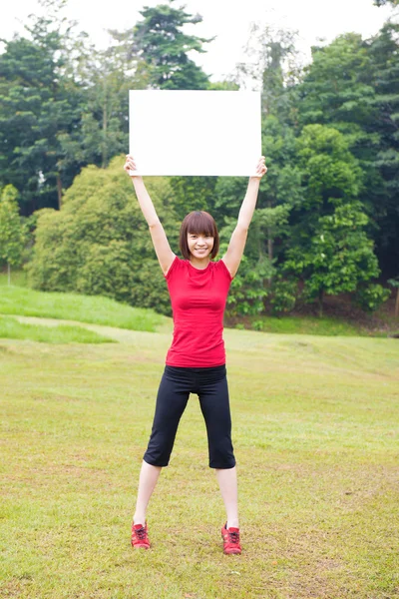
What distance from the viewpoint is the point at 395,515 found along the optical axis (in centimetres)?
491

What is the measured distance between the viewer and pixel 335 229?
112 ft

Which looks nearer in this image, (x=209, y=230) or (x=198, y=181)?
(x=209, y=230)

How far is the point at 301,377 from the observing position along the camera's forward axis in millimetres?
13430

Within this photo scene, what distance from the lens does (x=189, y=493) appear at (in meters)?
5.42

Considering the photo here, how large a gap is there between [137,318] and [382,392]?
1285 cm

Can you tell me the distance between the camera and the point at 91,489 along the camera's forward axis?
539 centimetres

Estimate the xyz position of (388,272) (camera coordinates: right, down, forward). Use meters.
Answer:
(9.96, -1.45, 40.00)

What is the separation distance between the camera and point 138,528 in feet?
13.3

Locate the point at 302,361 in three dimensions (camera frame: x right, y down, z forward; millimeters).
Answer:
(2210, 1335, 16250)

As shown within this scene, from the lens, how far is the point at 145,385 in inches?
457

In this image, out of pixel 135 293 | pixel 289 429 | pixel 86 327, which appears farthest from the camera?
pixel 135 293

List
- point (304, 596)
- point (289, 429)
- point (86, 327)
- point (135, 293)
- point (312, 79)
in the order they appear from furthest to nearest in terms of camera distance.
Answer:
point (312, 79), point (135, 293), point (86, 327), point (289, 429), point (304, 596)

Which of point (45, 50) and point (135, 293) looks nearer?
point (135, 293)

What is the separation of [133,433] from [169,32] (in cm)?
3817

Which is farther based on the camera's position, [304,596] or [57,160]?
[57,160]

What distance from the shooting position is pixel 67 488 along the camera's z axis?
536 cm

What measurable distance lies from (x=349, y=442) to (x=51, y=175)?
36.3m

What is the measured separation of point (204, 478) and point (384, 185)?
32.2 m

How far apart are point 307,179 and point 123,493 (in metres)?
30.9

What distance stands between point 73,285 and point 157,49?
54.3ft

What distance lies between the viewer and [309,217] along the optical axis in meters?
35.2

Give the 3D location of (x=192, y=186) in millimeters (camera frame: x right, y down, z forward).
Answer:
(-352, -5328, 35719)
